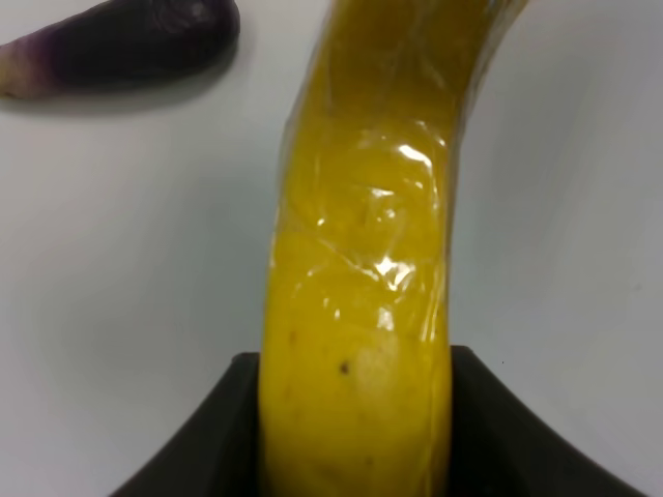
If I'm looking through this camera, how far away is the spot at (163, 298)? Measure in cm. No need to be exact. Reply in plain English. I'd estimate 35 cm.
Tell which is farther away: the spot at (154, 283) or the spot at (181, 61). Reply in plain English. The spot at (154, 283) is farther.
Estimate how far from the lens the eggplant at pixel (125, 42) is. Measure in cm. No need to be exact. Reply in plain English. Somewhere near 29 cm.
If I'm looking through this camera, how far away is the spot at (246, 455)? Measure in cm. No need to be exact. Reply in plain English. 9 cm, roughly.
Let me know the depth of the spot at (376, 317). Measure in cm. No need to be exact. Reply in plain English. 9 cm from the camera.
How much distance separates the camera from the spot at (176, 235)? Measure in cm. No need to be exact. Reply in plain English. Maybe 34 cm.
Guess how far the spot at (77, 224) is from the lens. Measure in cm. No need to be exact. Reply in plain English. 35 cm, roughly.
